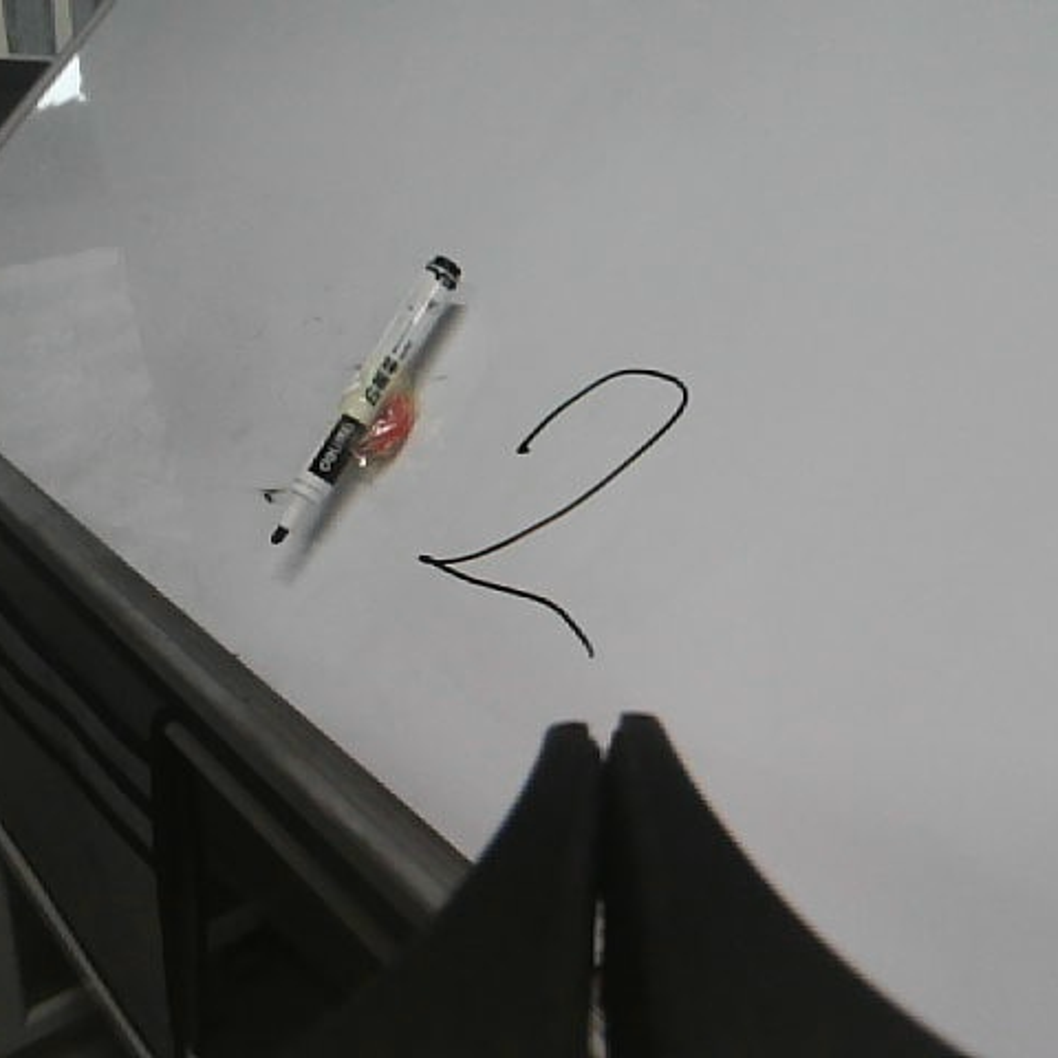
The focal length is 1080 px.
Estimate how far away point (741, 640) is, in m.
0.338
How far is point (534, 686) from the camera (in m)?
0.369
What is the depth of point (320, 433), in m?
0.491
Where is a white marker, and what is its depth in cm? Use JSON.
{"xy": [426, 298], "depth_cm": 45.5}
